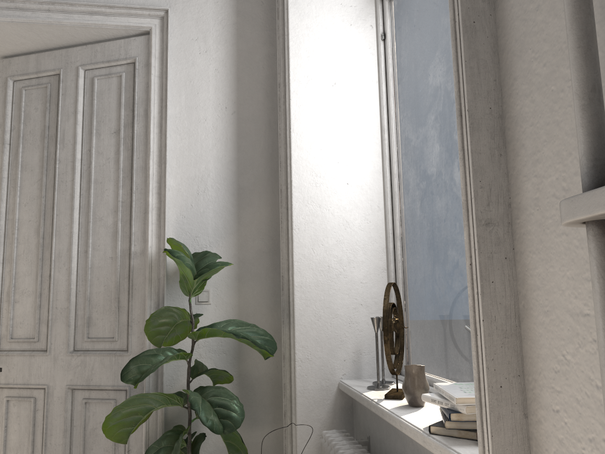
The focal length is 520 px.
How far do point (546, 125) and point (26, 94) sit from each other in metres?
3.26

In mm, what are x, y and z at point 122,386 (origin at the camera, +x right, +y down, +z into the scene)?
(-919, 791, 2667)

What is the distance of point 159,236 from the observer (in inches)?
108

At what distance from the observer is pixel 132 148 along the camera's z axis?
287cm

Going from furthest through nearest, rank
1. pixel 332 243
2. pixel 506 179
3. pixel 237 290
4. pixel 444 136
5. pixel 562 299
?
pixel 237 290, pixel 332 243, pixel 444 136, pixel 506 179, pixel 562 299

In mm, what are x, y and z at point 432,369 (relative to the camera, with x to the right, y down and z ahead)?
(525, 557, 2112)

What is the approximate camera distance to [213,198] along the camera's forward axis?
2.82m

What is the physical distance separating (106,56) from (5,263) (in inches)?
51.4

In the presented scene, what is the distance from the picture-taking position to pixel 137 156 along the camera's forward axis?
2830 millimetres

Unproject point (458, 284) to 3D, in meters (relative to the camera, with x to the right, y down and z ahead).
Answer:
(0.56, 0.19, 1.88)

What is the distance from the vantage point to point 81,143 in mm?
2954

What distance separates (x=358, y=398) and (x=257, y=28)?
210cm

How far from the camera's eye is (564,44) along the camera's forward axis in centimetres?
51

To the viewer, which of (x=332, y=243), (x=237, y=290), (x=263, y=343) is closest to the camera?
(x=263, y=343)

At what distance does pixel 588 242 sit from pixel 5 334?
318 cm

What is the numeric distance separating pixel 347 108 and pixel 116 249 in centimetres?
143

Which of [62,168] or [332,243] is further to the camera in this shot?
[62,168]

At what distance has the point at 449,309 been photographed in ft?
6.42

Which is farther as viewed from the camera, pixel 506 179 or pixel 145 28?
pixel 145 28

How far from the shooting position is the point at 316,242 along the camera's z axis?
250 cm

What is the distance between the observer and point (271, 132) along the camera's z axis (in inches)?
115

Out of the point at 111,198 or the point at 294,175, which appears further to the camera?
the point at 111,198

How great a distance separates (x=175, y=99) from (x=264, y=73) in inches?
20.6
